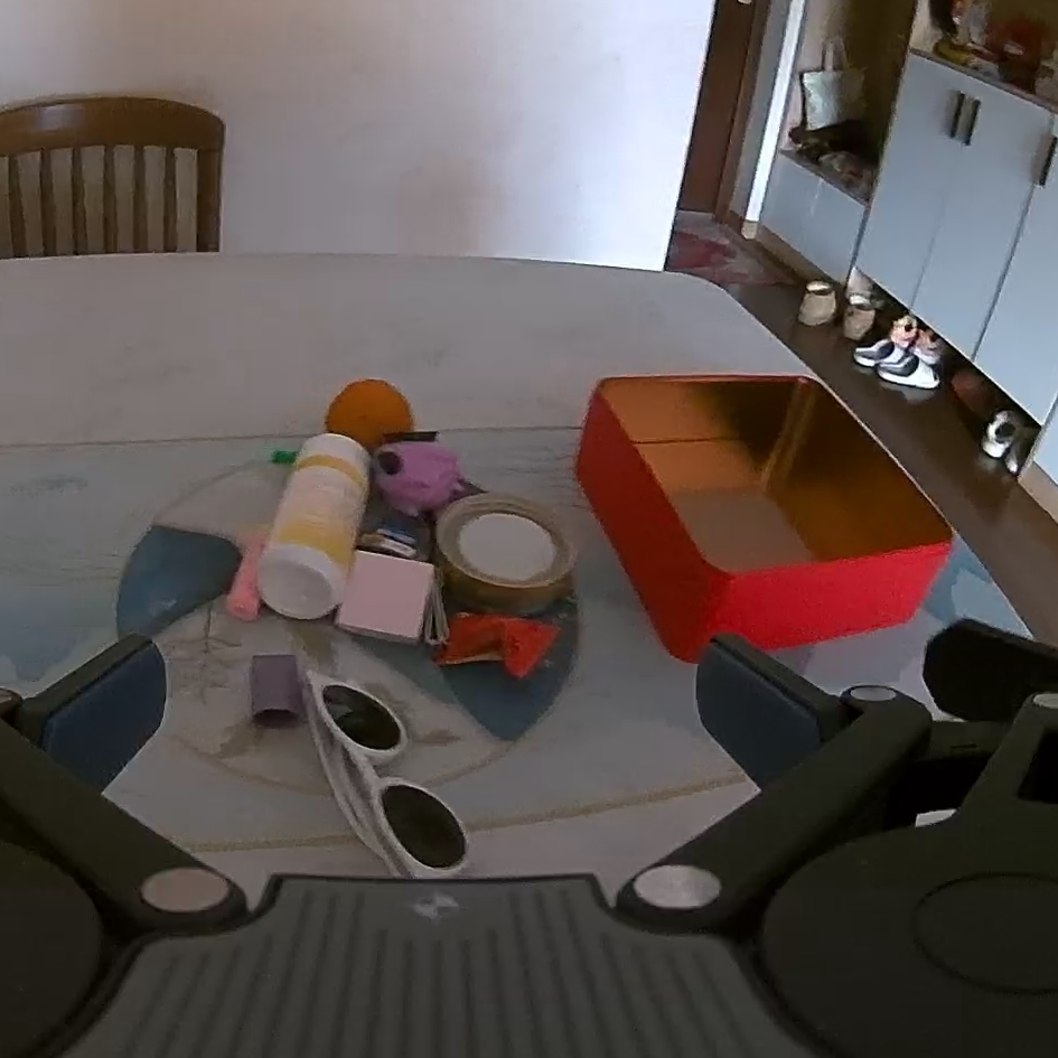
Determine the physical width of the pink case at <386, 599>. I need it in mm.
Somewhere near 42 millimeters.
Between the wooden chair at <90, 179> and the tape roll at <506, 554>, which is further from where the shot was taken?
The wooden chair is farther.
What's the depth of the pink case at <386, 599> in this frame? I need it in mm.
Maybe 414 millimeters.
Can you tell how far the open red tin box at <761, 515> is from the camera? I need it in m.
Approximately 0.543 meters.
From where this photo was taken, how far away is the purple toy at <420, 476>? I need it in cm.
Somewhere near 45.8 centimeters.
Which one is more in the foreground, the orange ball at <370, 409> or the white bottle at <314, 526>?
The white bottle.
